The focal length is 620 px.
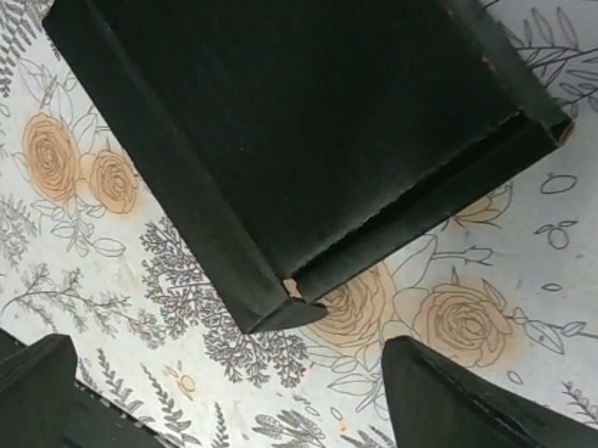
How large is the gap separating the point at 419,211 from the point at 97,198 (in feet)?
0.508

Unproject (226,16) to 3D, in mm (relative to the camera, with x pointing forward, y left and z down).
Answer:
(169, 20, -55)

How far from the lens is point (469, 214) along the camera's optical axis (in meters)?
0.177

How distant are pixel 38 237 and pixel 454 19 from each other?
225 millimetres

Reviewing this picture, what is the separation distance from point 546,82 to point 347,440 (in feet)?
0.438

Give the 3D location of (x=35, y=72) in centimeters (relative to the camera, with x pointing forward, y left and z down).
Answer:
(25.9, 11.2, -6.5)

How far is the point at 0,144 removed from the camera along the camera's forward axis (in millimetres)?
287

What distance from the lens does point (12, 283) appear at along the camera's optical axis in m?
0.315

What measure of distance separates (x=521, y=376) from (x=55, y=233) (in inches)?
8.16

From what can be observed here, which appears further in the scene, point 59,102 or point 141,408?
point 141,408

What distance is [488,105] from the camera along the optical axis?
140 mm

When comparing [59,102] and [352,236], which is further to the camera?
[59,102]

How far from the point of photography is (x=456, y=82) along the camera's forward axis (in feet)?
0.468

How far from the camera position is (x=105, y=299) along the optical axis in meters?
0.274

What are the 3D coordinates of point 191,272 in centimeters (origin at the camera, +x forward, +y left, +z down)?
(24.0, 4.2, 1.9)

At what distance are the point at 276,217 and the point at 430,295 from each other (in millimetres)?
52

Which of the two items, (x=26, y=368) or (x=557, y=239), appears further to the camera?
(x=557, y=239)

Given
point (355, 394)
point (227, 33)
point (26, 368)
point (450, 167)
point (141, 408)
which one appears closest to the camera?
point (26, 368)

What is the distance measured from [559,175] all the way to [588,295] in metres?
0.032

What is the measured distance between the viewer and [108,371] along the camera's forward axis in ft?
0.944

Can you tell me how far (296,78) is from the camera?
0.531ft

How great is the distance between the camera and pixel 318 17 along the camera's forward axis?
0.509 ft

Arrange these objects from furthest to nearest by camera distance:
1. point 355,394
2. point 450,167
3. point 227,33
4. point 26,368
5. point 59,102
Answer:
point 59,102, point 355,394, point 227,33, point 450,167, point 26,368
